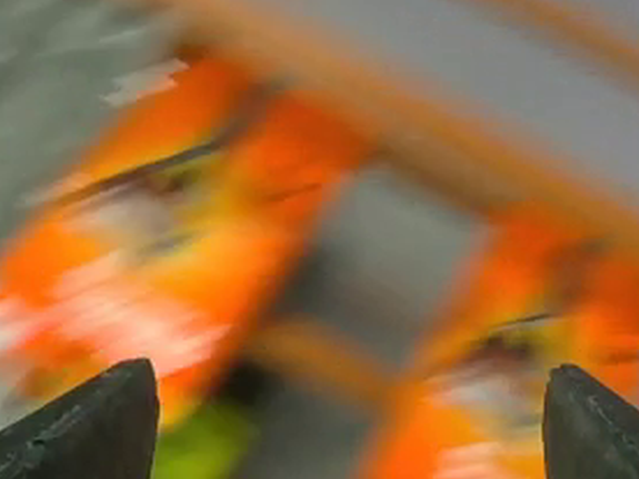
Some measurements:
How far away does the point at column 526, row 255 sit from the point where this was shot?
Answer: 0.440 m.
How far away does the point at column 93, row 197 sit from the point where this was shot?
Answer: 0.416 m.
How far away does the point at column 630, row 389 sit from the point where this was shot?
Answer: 0.412 m.
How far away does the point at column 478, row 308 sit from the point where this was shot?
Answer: 0.419 m.
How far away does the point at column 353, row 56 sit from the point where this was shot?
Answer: 0.337 m.
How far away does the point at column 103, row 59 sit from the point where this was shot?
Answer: 0.693 m.
